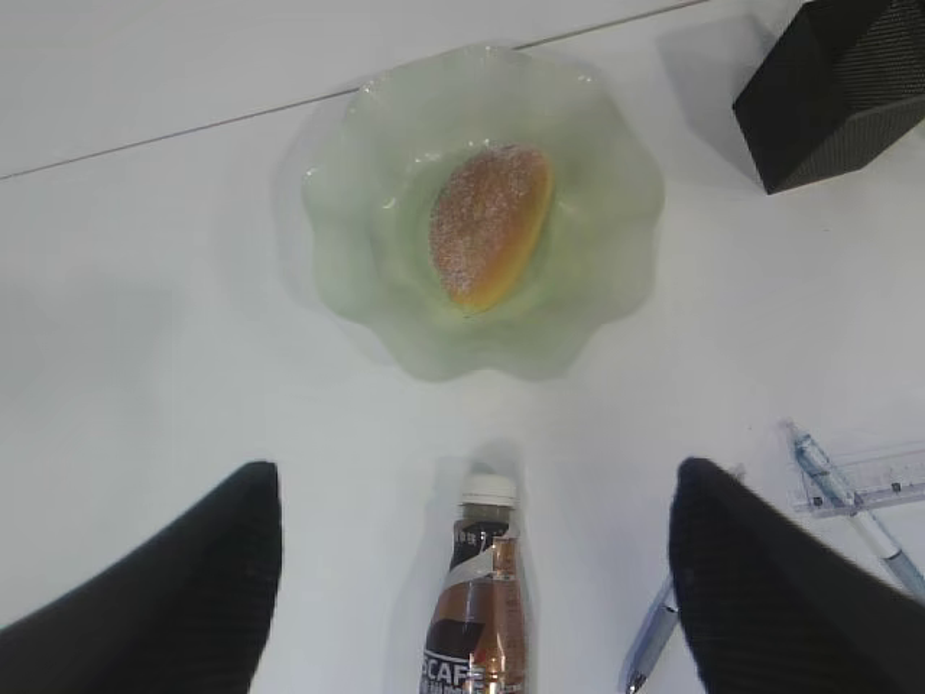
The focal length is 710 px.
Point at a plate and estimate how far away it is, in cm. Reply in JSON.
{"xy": [607, 276], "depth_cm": 45.0}
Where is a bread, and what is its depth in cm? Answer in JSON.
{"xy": [490, 223], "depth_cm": 41.3}
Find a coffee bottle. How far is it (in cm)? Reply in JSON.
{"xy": [477, 609], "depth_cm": 38.2}
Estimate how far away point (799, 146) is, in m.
0.440
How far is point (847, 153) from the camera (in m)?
0.452
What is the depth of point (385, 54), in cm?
51.3
